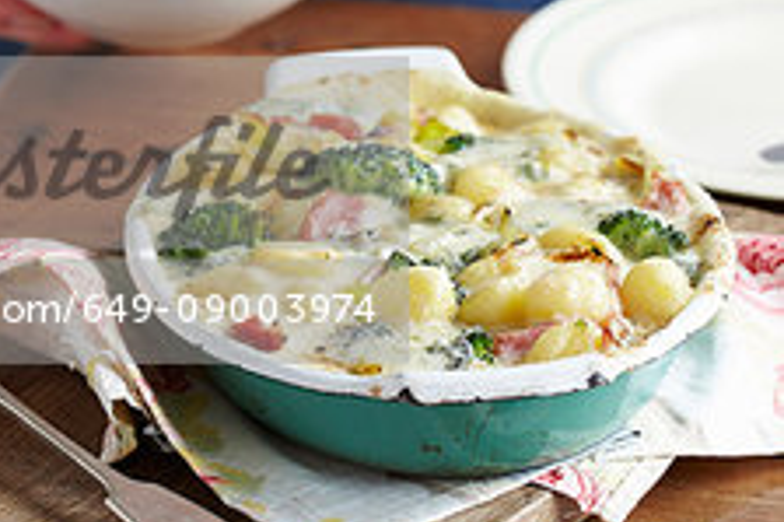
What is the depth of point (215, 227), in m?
0.86
